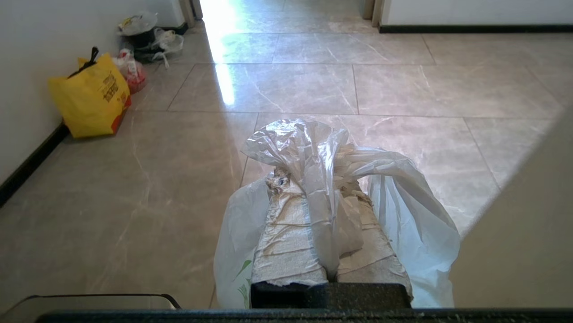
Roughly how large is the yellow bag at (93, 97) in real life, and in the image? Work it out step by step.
Actual span ≈ 28.5 cm
Edges: (63, 117), (124, 78)
Apparent span = sqrt((124 - 63)^2 + (117 - 78)^2) = 72 px
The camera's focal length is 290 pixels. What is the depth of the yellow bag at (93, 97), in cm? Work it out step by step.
Distance = focal length * actual span / apparent span = 290 * 28.5 / 72 = 114.8 cm
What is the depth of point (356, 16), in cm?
192.1
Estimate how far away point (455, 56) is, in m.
1.509
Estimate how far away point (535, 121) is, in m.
1.146
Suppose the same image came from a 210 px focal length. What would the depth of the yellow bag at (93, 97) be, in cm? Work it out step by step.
Distance = focal length * actual span / apparent span = 210 * 28.5 / 72 = 83.1 cm
